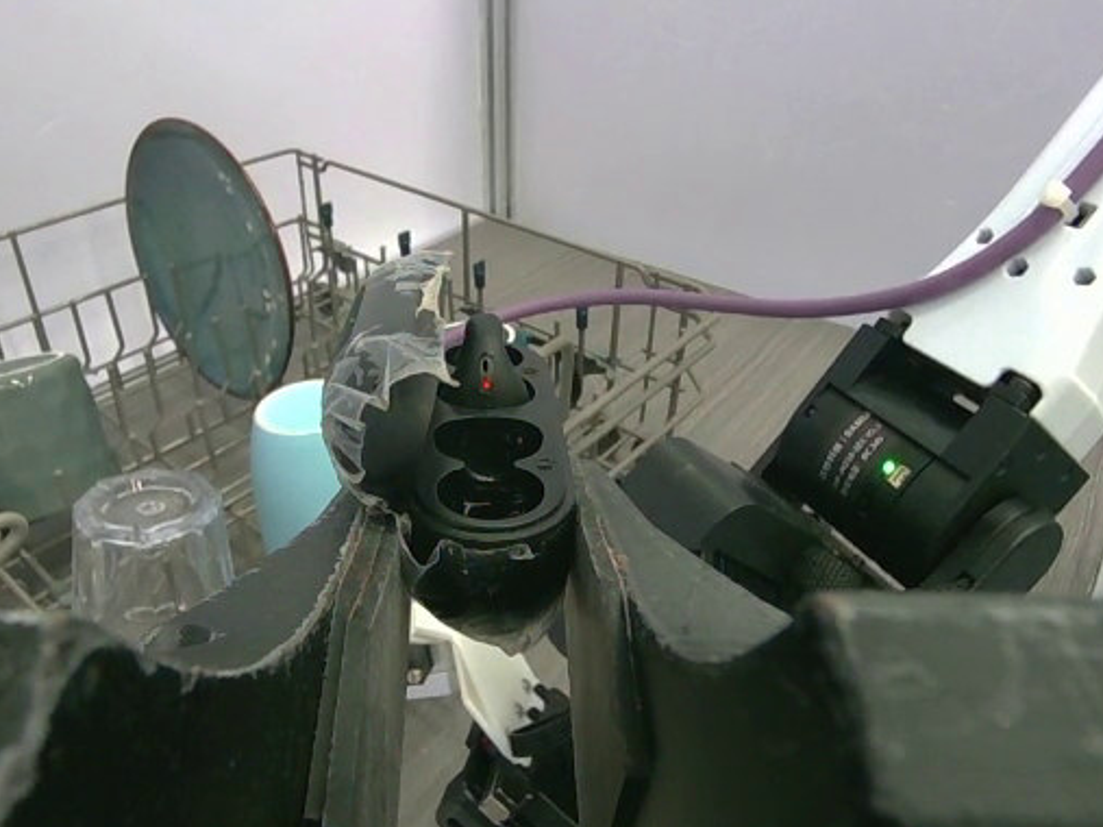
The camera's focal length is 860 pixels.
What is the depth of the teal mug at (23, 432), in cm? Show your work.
Actual size ≈ 9.6 cm
Endpoints: (0, 362), (51, 515)
Size in pixels = √((51 − 0)² + (515 − 362)²) = 161 px
Distance = focal length × actual size / size in pixels = 860 × 9.6 / 161 = 51.3 cm
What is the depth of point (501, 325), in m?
0.145
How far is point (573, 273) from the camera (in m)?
0.933
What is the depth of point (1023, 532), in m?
0.241
